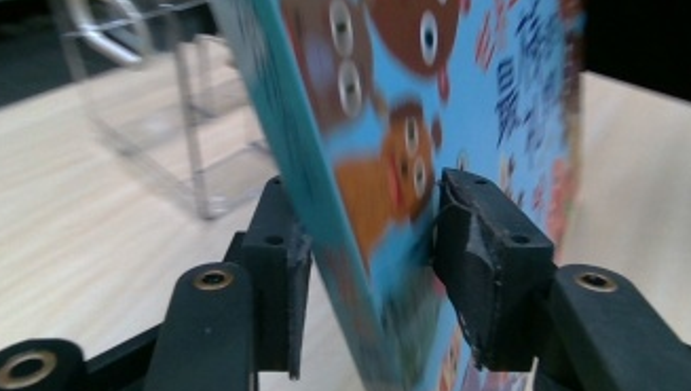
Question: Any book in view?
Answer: yes

